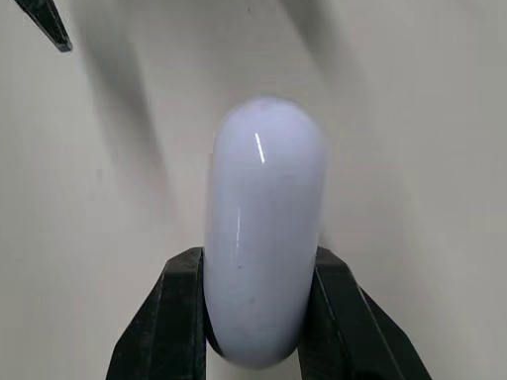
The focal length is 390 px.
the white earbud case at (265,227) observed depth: 65mm
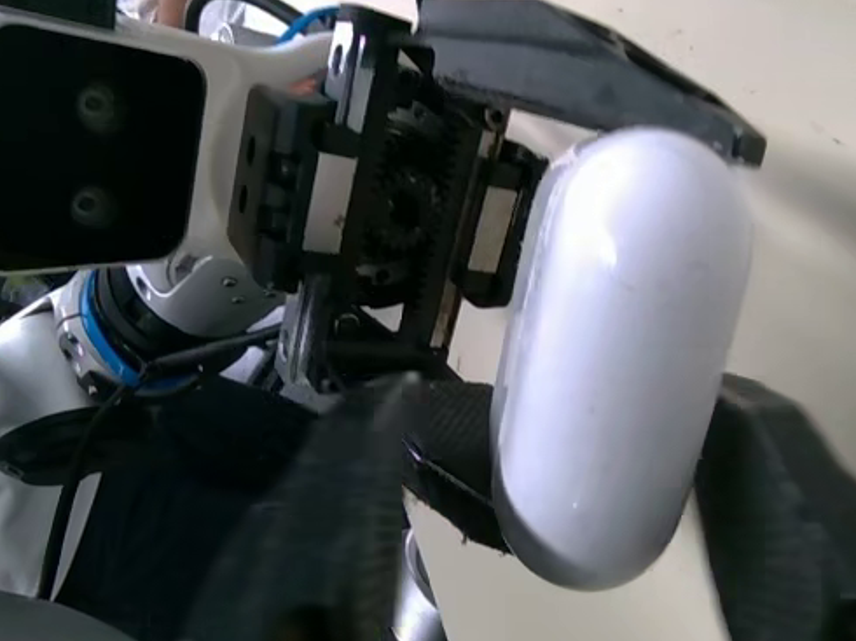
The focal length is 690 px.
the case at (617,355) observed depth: 68mm
